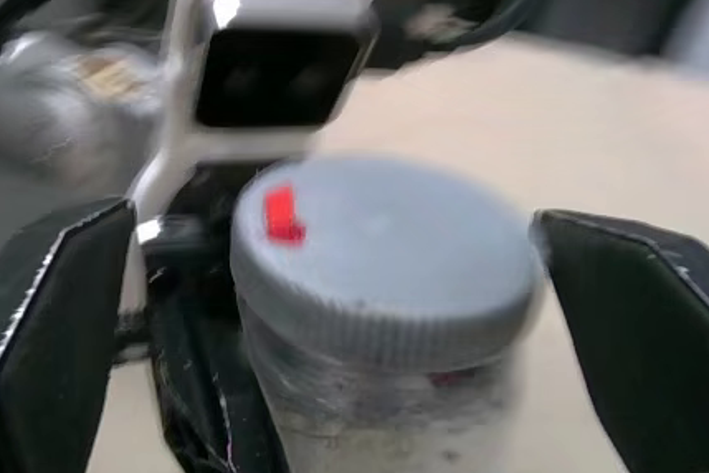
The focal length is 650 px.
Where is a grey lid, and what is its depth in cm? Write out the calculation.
Pixel: (412, 268)
Edges: (234, 233), (534, 293)
Size in the image = sqrt((534 - 234)^2 + (293 - 233)^2) = 306 px
Real size ≈ 4.6 cm
Distance = focal length * real size / size in the image = 650 * 4.6 / 306 = 9.8 cm
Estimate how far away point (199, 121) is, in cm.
16.7
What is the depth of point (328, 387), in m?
0.095
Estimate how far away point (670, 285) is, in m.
0.071
